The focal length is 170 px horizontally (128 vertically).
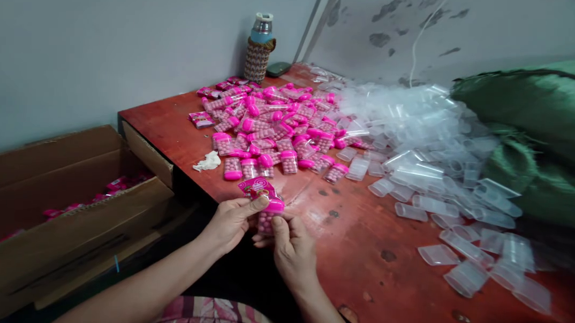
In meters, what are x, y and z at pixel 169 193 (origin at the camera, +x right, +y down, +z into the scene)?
(-0.293, 0.108, 0.363)

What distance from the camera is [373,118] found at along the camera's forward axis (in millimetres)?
570

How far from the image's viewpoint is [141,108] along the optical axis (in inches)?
15.96

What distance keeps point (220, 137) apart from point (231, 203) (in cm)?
22.6

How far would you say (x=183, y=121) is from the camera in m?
0.41

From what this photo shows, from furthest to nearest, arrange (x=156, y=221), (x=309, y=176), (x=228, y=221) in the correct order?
(x=156, y=221), (x=309, y=176), (x=228, y=221)

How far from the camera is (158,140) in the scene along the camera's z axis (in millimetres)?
351

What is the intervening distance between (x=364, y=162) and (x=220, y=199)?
1.252 feet

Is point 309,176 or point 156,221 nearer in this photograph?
point 309,176

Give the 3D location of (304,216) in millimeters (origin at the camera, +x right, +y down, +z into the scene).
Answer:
(29, 146, 352)

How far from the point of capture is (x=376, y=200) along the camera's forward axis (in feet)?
1.44

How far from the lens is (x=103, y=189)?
0.47 m

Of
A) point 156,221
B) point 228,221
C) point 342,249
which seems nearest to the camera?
point 228,221

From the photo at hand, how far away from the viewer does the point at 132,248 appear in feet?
1.60

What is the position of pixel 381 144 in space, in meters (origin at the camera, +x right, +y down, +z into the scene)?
(0.244, -0.062, 0.526)

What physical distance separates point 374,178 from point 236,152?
1.152 feet

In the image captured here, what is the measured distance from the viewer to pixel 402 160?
1.706ft

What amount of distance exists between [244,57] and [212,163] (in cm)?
54.5

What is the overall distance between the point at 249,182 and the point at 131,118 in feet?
1.42

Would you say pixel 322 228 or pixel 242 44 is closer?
pixel 322 228

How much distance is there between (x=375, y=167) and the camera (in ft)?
1.63

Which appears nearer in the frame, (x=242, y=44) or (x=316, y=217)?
(x=316, y=217)

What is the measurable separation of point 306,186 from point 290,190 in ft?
0.14
